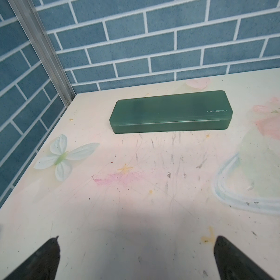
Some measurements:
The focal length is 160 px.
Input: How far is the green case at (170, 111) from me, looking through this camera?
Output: The depth is 10.5 inches.
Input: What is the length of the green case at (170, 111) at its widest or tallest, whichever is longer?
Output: around 7.9 inches
